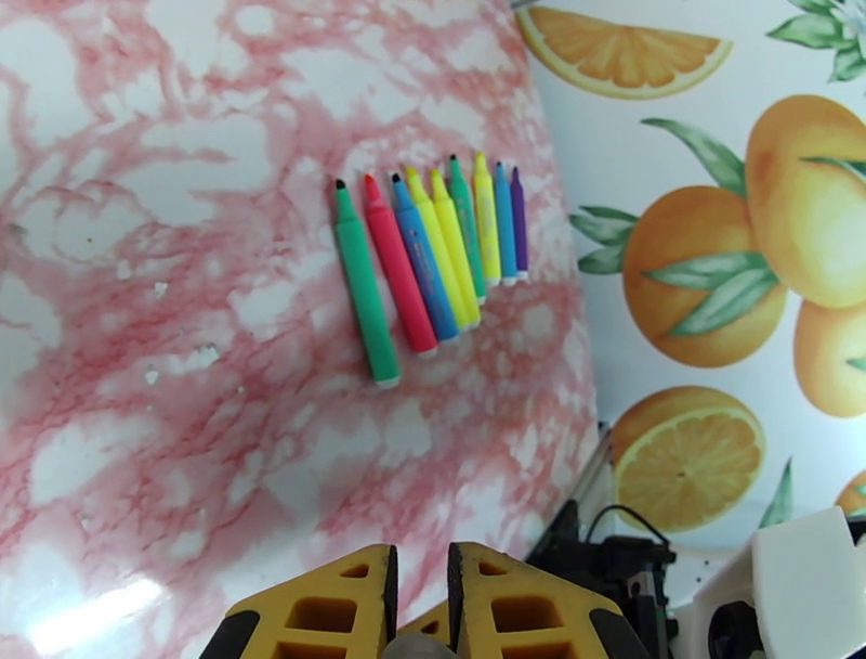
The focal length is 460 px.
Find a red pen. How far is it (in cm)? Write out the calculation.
Pixel: (380, 216)
Edges: (365, 175), (427, 355)
Size in the image = √((427 − 365)² + (355 − 175)²) = 190 px
Physical size ≈ 12.1 cm
Distance = focal length × physical size ÷ size in the image = 460 × 12.1 ÷ 190 = 29.3 cm
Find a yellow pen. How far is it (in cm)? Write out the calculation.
Pixel: (446, 214)
Edges: (434, 170), (478, 324)
Size in the image = √((478 − 434)² + (324 − 170)²) = 160 px
Physical size ≈ 12.1 cm
Distance = focal length × physical size ÷ size in the image = 460 × 12.1 ÷ 160 = 34.8 cm
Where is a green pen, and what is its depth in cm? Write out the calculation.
Pixel: (353, 245)
Edges: (336, 182), (390, 387)
Size in the image = √((390 − 336)² + (387 − 182)²) = 212 px
Physical size ≈ 12.3 cm
Distance = focal length × physical size ÷ size in the image = 460 × 12.3 ÷ 212 = 26.7 cm
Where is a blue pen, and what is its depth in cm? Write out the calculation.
Pixel: (410, 222)
Edges: (393, 174), (449, 338)
Size in the image = √((449 − 393)² + (338 − 174)²) = 173 px
Physical size ≈ 11.8 cm
Distance = focal length × physical size ÷ size in the image = 460 × 11.8 ÷ 173 = 31.4 cm
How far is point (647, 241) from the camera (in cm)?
60.0
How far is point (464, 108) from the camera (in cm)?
39.2
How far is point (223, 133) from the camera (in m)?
0.20
